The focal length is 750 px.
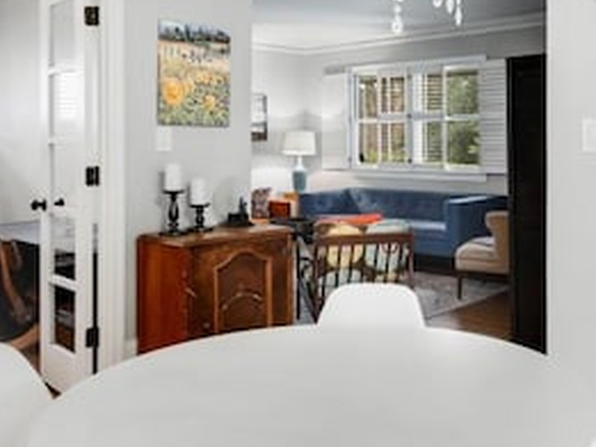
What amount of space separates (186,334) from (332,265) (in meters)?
1.51

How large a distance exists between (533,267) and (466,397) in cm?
228

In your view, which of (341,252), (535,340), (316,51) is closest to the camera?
(535,340)

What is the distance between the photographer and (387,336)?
194 cm

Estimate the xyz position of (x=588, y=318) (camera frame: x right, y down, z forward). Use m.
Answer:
(1.02, 0.33, 2.57)

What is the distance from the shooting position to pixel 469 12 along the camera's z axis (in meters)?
6.70

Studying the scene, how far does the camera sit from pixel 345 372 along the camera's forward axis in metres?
1.66

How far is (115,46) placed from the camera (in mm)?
3588

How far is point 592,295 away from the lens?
2546 millimetres

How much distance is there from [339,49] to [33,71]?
13.2 feet

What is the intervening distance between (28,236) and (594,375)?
3.51 meters

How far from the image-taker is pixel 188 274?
3.57 meters

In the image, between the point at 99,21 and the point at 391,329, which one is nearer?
the point at 391,329

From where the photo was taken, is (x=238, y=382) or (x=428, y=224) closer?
(x=238, y=382)

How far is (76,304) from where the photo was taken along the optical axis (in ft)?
12.6

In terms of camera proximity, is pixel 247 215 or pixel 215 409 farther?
pixel 247 215

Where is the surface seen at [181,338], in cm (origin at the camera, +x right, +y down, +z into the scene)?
(-50, 50, 361)

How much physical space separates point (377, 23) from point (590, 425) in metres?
6.47

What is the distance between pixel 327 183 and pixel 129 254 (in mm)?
5523

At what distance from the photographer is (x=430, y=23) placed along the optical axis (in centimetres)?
747

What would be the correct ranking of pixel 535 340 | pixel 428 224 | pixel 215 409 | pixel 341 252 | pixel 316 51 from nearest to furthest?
pixel 215 409, pixel 535 340, pixel 341 252, pixel 428 224, pixel 316 51

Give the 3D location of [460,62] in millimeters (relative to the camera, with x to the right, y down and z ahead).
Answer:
(1678, -1663, 7505)

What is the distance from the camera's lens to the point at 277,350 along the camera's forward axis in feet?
6.12
